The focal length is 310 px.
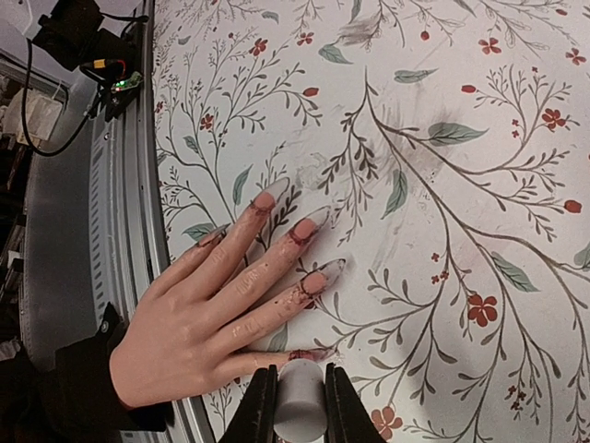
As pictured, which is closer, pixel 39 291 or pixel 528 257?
pixel 528 257

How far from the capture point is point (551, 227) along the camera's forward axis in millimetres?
112

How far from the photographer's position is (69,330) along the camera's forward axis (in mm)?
309

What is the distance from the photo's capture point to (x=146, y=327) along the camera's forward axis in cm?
18.1

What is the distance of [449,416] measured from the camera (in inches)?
4.57

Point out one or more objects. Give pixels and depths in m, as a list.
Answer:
- brush cap (299, 399): 0.074 m

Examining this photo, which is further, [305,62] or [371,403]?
[305,62]

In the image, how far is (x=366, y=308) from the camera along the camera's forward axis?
150 millimetres

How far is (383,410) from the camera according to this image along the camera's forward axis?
0.133 metres

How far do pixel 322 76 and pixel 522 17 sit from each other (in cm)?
14.2

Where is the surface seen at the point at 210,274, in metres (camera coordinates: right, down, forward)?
(-0.049, 0.031, 0.173)

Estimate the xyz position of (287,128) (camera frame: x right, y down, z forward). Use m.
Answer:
(-0.006, -0.059, 0.199)

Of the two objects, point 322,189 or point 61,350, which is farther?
point 61,350

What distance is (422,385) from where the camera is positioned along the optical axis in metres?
0.127

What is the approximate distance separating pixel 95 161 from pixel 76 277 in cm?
15.0

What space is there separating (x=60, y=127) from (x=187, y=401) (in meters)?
0.621

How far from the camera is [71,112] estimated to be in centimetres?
49.0

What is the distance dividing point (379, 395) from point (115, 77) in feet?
1.455
